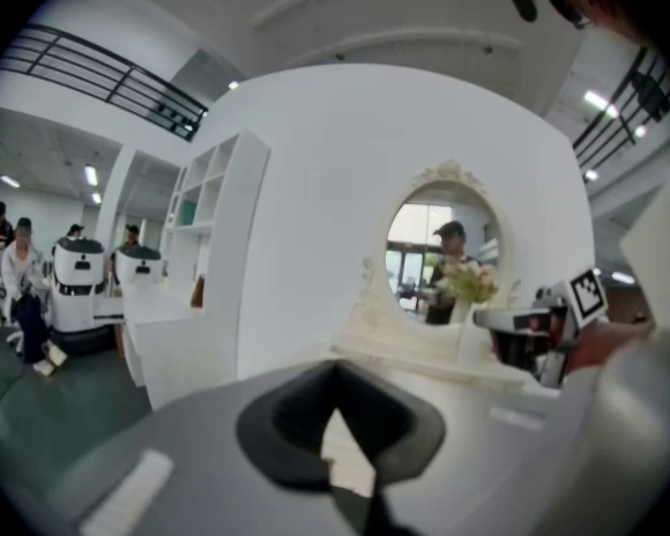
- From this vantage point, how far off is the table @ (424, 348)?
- 0.578 meters
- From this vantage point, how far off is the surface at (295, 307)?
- 0.837 meters
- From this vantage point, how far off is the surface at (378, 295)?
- 0.658 meters
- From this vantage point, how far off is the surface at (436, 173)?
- 0.594 meters
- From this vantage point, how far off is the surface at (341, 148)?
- 0.824 meters
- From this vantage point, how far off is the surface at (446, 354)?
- 0.537 meters
